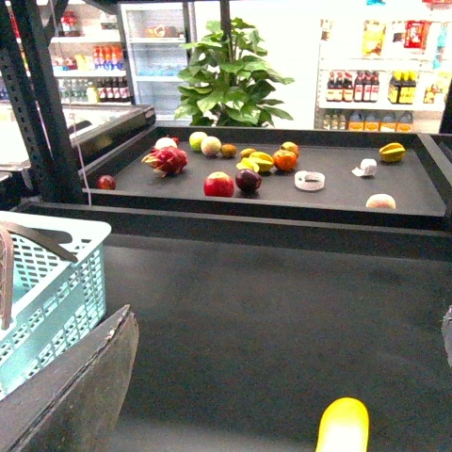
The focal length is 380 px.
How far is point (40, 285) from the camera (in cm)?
49.4
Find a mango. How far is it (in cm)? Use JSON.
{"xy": [344, 426], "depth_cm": 48.6}
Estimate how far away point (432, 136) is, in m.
1.49
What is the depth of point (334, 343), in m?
0.66
